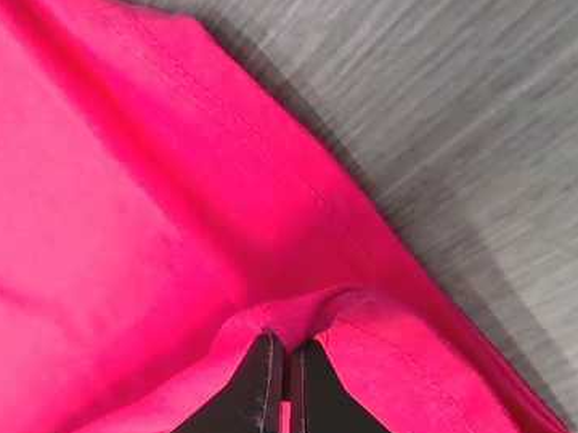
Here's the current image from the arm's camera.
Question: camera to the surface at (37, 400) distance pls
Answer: 303 millimeters.

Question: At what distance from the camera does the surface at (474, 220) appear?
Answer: 162 millimeters.

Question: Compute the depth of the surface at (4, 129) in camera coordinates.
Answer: 231 millimeters.

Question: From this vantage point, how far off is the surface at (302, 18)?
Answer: 166 millimeters.

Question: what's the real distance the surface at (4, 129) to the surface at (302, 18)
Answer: 126 millimeters.

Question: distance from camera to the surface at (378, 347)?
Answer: 171 millimeters.

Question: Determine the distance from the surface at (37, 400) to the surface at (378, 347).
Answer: 206 millimeters.

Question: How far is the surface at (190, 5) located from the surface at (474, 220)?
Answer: 98 millimeters.

